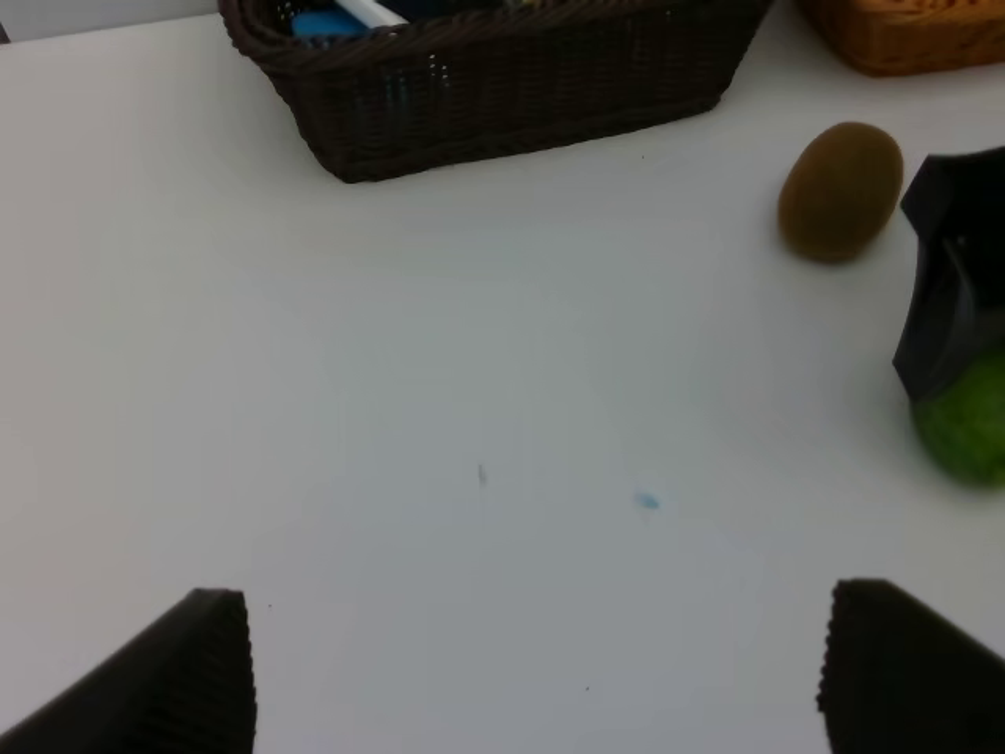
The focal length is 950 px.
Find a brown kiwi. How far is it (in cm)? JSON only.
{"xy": [840, 189], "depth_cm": 46.5}
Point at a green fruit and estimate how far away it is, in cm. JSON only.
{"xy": [966, 435], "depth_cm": 38.2}
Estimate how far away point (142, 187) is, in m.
0.519
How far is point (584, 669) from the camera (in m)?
0.362
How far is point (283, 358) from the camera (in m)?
0.450
